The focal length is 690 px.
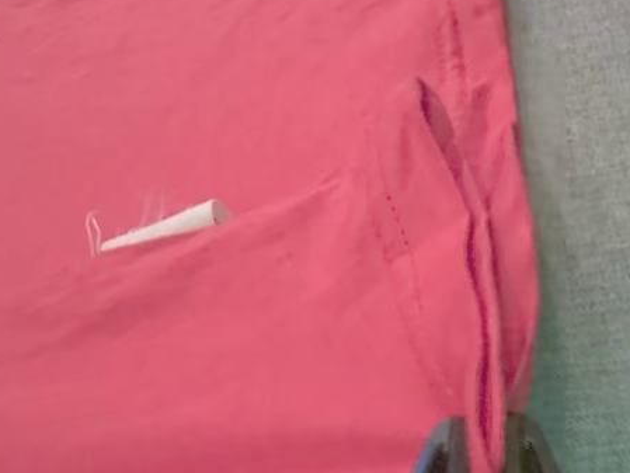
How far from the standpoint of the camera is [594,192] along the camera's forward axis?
0.456 ft

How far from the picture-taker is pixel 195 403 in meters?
0.136

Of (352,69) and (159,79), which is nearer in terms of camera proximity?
(352,69)

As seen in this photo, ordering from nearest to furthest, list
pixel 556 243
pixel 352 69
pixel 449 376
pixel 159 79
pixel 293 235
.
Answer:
pixel 449 376 < pixel 556 243 < pixel 293 235 < pixel 352 69 < pixel 159 79

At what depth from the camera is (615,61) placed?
162 millimetres

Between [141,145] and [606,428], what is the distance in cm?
14.2

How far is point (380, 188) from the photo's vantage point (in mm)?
150

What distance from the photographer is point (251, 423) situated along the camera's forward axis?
0.127 m

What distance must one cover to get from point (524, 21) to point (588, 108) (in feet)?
0.128

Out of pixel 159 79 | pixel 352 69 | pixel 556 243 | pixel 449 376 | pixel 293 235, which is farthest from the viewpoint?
pixel 159 79

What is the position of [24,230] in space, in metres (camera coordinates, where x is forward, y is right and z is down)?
(0.195, -0.071, 0.000)

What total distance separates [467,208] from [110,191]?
0.321ft

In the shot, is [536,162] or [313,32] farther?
[313,32]

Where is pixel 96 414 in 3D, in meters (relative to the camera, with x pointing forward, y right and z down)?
(0.144, -0.042, 0.035)

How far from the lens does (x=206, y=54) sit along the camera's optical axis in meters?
0.219

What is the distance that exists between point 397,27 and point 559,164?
0.065 m

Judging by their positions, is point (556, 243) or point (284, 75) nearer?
point (556, 243)

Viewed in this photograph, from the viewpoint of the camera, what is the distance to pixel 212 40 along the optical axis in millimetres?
223

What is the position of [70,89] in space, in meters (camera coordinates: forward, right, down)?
(0.233, -0.068, -0.041)

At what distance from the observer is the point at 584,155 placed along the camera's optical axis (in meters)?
0.147

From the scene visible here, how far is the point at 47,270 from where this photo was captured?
0.180m

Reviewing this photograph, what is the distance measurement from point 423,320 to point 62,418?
75 millimetres

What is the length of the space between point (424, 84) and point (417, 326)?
2.47 inches
